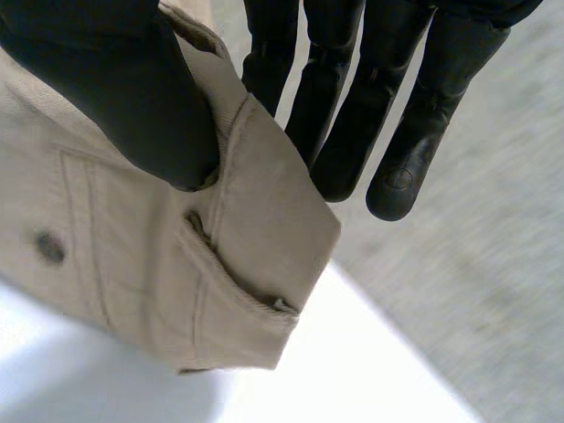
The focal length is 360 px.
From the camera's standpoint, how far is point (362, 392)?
15.13 inches

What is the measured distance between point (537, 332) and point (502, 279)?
0.09 m

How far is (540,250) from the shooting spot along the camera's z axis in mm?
519

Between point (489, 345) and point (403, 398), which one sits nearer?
point (403, 398)

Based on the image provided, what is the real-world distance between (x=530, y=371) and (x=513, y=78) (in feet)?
1.42

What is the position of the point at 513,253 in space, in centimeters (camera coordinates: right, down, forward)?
(34.3, 6.2, 53.3)

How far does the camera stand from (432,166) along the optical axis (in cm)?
56.8

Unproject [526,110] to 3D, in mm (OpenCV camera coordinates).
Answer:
(353, -146, 516)

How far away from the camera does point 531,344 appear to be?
0.53 meters

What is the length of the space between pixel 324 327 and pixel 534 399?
1.197 ft

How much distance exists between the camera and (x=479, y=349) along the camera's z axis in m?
0.56

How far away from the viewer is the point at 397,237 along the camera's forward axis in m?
0.60

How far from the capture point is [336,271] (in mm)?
622

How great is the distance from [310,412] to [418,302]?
34.8cm

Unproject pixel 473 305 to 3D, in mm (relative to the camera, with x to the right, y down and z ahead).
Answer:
(296, 146, 557)

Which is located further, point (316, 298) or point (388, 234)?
point (388, 234)

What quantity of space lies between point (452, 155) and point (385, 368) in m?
0.33

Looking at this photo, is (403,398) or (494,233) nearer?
(403,398)

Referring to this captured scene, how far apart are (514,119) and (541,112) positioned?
34 mm

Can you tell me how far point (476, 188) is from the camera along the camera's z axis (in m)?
0.55

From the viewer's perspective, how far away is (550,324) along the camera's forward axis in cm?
51.9
